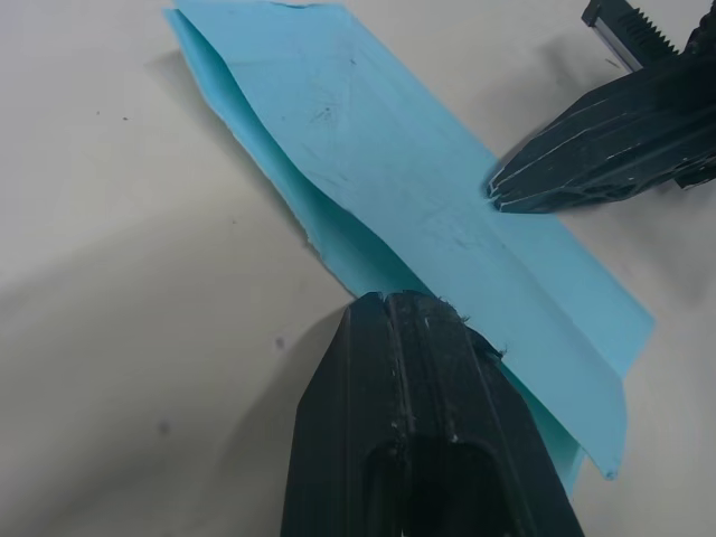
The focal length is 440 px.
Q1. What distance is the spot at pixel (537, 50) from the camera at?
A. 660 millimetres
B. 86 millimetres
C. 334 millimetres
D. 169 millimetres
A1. D

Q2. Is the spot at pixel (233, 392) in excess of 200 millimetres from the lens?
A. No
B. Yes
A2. A

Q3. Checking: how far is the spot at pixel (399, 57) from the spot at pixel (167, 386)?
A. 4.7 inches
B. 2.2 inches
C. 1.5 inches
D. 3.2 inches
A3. A

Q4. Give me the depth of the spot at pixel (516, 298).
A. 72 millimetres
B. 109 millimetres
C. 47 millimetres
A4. B

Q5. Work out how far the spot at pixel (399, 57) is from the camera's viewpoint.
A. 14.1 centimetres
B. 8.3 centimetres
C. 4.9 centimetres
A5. A

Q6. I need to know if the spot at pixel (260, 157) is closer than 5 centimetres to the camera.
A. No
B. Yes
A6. A

